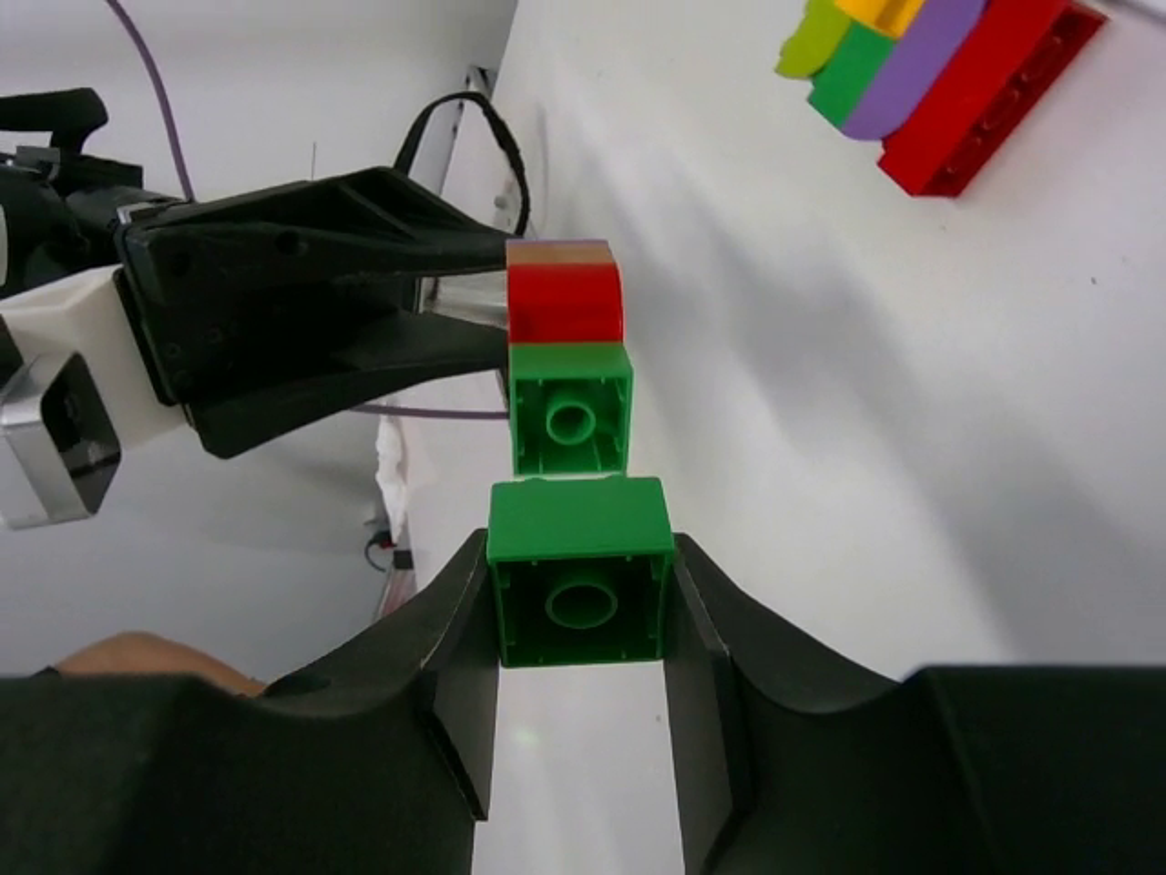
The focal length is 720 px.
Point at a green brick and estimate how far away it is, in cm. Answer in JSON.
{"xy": [580, 551], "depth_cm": 12.5}
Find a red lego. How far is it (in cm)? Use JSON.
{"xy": [1026, 41], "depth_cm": 20.0}
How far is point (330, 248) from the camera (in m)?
0.232
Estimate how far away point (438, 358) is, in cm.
26.1
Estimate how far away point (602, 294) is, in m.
0.196
